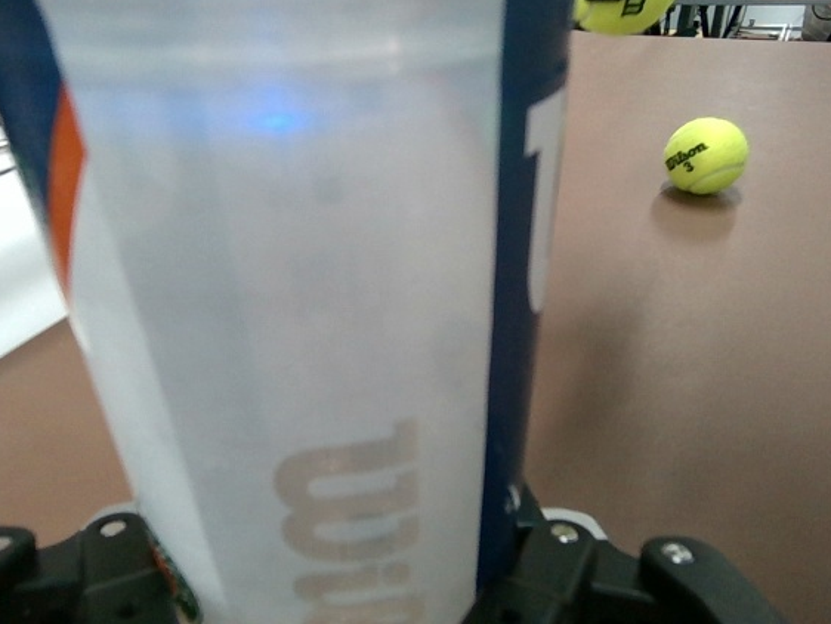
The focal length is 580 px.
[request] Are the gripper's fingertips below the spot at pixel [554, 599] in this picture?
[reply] No.
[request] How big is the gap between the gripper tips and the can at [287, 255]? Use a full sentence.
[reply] The gap between the jaw tips and the can at [287, 255] is about 12.2 centimeters.
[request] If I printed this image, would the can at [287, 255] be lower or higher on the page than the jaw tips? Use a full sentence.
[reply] In the image, the can at [287, 255] appears higher than the jaw tips.
